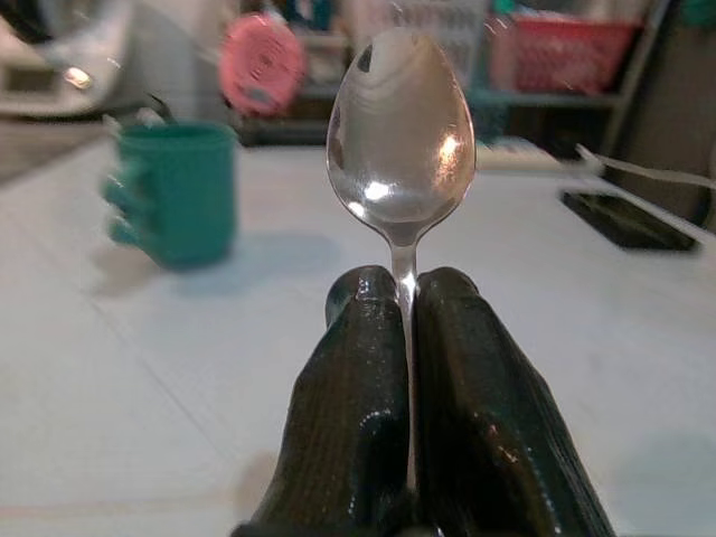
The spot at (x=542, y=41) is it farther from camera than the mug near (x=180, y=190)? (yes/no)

Yes.

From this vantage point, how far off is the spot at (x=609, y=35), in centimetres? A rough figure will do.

The estimated depth of the spot at (x=609, y=35) from the camera is 79 cm.

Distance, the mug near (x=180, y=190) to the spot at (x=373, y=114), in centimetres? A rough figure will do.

The distance of the mug near (x=180, y=190) from the spot at (x=373, y=114) is about 21 cm.

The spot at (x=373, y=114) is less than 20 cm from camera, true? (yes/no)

Yes.

